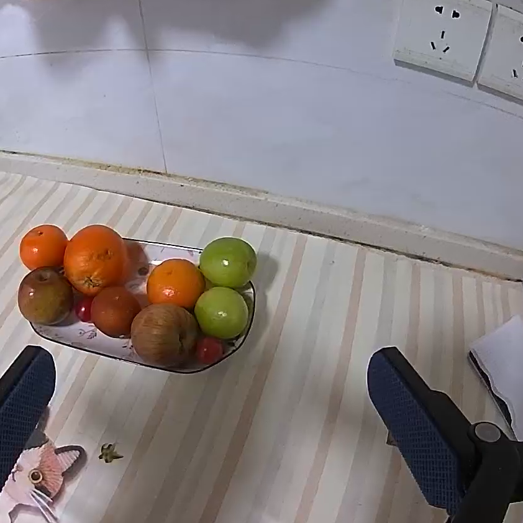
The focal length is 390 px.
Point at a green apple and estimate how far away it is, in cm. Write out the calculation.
Pixel: (228, 259)
Edges: (200, 258), (255, 265)
Span in pixels = √((255 − 200)² + (265 − 258)²) = 55 px
Actual span ≈ 5.9 cm
Distance = focal length × actual span / span in pixels = 390 × 5.9 / 55 = 41.8 cm
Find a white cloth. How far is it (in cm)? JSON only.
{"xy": [507, 355], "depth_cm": 34.0}
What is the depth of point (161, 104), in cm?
45.4
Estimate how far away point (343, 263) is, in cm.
47.4
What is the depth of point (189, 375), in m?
0.39
